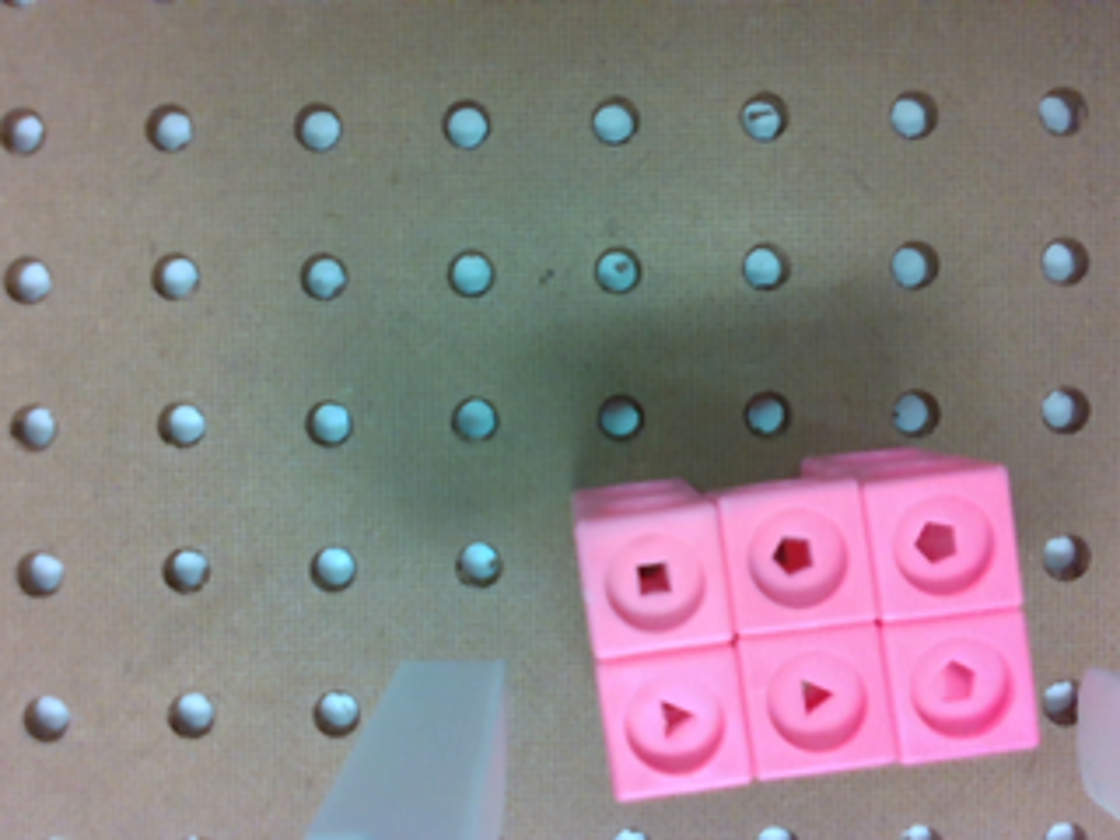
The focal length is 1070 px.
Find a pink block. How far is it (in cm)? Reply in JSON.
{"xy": [813, 684], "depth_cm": 14.8}
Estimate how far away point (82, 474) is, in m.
0.186
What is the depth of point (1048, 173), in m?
0.183
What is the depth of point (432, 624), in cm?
18.7
